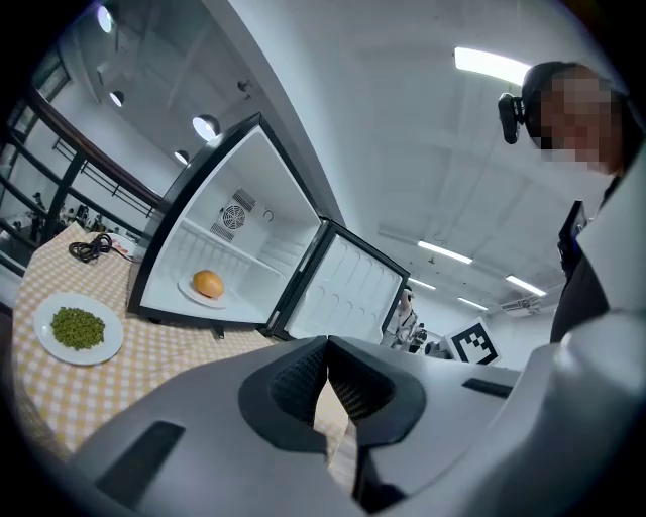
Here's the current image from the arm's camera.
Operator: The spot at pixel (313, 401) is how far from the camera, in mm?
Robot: ~83 millimeters
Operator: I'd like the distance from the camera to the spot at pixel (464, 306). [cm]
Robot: ~457.2 centimeters
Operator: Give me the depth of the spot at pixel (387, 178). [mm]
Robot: ~2806 millimeters
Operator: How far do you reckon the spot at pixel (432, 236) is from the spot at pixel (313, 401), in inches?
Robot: ~177.2 inches
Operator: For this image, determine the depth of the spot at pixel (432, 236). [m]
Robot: ~3.508 meters
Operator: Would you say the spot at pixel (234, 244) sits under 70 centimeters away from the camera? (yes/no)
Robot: yes
